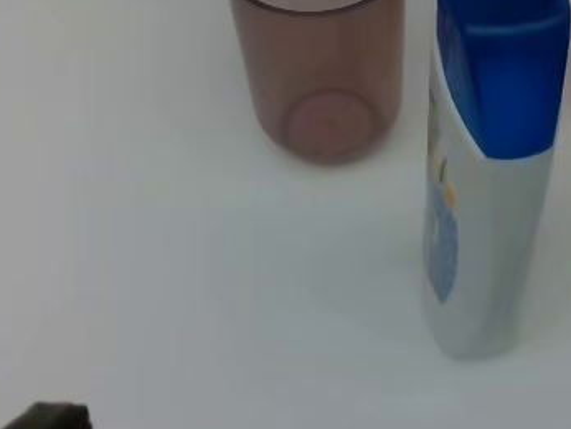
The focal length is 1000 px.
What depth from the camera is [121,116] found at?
0.462m

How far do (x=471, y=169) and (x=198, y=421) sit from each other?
0.511ft

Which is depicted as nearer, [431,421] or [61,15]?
[431,421]

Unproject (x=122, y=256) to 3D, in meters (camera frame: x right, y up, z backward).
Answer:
(-0.066, -0.017, -0.420)

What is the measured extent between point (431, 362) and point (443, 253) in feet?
0.210

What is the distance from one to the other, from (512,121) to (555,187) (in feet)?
0.561

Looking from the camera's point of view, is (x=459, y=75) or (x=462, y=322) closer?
(x=459, y=75)

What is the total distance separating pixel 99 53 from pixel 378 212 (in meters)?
0.160

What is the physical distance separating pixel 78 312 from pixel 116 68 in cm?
12.8

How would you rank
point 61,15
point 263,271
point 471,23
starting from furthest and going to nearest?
point 61,15 > point 263,271 > point 471,23

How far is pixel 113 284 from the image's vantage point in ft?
1.356

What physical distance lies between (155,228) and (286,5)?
107 millimetres

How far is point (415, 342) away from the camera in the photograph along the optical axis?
387 mm

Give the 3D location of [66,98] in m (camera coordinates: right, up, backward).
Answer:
(-0.099, 0.053, -0.470)

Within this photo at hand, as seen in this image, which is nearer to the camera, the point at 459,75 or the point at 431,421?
the point at 459,75

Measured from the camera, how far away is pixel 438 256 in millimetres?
344

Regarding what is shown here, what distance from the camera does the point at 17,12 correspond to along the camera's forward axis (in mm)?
503

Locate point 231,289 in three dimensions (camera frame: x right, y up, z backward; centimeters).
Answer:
(-2.1, -3.0, -40.7)

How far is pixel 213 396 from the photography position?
1.255ft

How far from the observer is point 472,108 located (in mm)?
264

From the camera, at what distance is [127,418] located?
0.381 metres

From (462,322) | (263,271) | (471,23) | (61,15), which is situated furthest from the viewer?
(61,15)

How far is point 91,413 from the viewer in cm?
38.3
